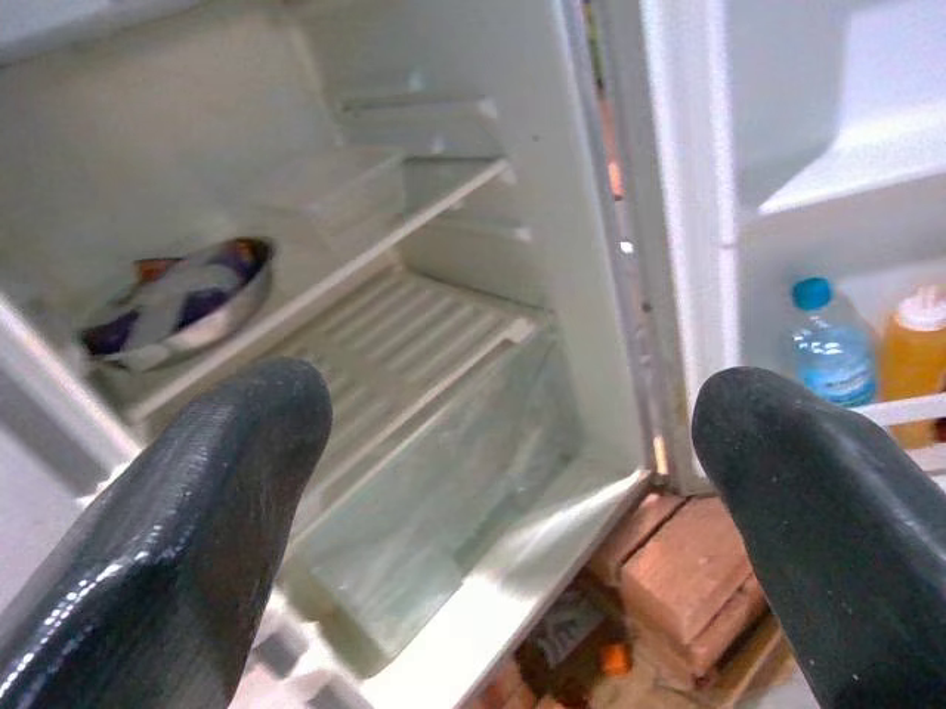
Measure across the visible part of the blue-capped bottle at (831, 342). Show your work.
True span: about 7.0 cm
Opposite edges: (793, 345), (873, 339)
Apparent span = sqrt((873 - 793)^2 + (345 - 339)^2) = 80 px
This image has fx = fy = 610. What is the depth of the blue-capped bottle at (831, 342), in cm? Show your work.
Depth = focal length * true span / apparent span = 610 * 7.0 / 80 = 53.4 cm
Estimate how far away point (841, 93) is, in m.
0.443
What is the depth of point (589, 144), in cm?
50.5
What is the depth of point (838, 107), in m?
0.448
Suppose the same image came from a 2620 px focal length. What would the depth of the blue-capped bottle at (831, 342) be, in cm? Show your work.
Depth = focal length * true span / apparent span = 2620 * 7.0 / 80 = 229.2 cm
